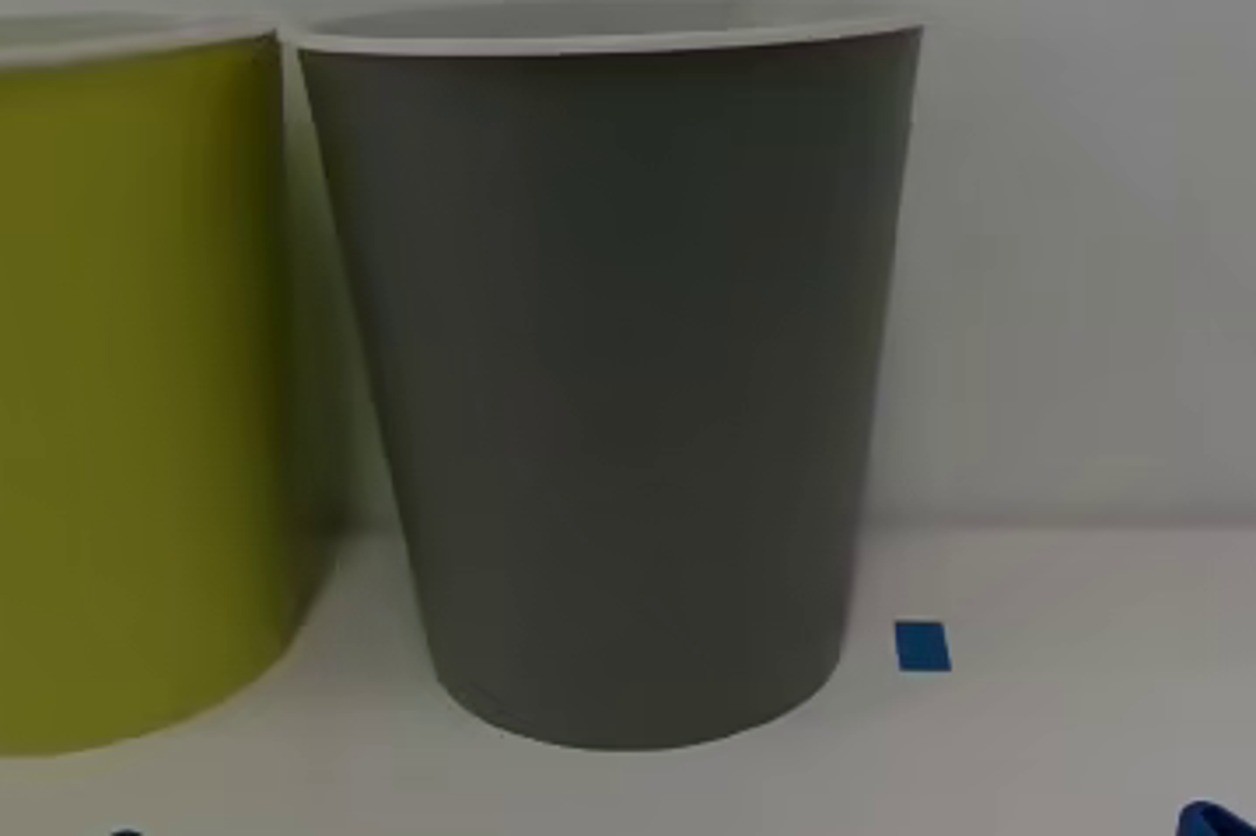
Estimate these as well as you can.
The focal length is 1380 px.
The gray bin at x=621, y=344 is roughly 16 cm across.
